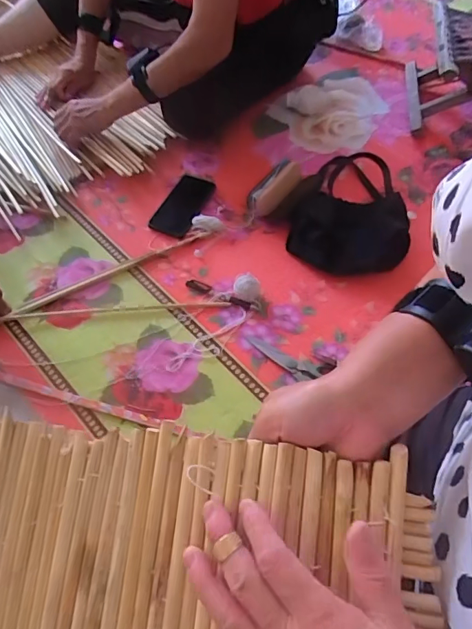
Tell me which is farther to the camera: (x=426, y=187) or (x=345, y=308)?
(x=426, y=187)

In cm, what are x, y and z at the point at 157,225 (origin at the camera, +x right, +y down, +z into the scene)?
(-15.4, -17.4, 91.8)

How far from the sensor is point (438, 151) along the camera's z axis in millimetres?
1068

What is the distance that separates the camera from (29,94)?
108.9cm

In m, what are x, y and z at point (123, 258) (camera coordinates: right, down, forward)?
(-0.211, -0.105, 0.879)

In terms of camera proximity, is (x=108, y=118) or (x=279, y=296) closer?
(x=279, y=296)

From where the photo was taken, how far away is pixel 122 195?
3.120 feet

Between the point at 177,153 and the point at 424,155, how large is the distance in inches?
21.52

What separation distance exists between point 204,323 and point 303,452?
20.19 inches

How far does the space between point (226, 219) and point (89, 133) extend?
13.68 inches

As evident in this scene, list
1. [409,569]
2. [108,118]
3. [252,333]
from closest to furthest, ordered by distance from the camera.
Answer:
[409,569]
[252,333]
[108,118]

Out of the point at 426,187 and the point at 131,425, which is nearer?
the point at 131,425

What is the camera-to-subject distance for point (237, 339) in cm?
78.6

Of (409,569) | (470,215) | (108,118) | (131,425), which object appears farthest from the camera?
(108,118)

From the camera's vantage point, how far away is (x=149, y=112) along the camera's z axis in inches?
41.95

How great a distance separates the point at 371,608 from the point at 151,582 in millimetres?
137

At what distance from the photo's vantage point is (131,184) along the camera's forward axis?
3.134ft

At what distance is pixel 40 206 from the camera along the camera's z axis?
901 mm

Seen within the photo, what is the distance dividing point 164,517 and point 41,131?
94.4cm

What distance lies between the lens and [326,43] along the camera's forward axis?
123.1cm

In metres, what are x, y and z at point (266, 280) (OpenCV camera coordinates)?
(0.055, -0.062, 0.868)

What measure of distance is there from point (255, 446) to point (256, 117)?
3.088 feet

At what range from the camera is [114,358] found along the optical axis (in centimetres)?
75.8
